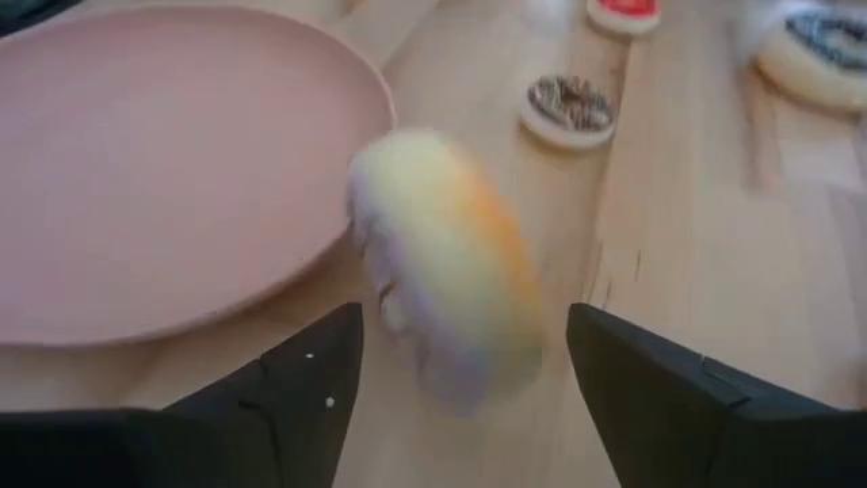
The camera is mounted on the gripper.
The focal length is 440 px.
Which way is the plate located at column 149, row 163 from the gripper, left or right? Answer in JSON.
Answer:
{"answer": "left"}
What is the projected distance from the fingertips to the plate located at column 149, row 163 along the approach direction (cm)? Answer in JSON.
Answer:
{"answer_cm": 10.1}
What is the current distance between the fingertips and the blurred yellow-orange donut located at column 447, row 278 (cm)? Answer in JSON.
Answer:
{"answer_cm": 1.7}
